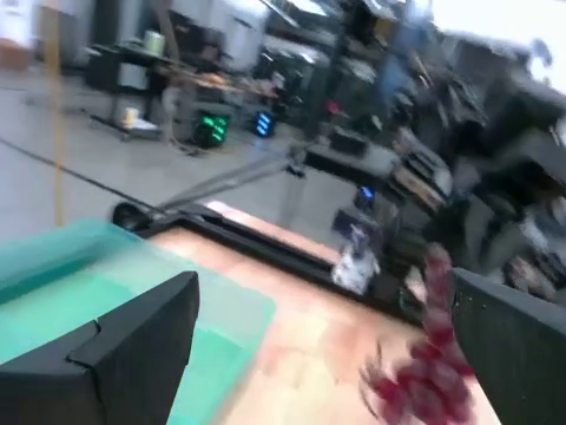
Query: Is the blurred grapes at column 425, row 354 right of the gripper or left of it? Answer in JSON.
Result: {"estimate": "right"}
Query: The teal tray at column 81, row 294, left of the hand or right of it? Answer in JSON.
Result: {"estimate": "left"}
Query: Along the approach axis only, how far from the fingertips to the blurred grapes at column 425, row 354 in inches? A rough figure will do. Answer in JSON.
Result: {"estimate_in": 6}
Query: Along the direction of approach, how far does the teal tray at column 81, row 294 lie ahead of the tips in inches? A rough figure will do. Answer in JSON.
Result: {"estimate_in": 11}
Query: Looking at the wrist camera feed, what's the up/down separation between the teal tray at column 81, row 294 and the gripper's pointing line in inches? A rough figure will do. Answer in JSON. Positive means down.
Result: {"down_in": 7}
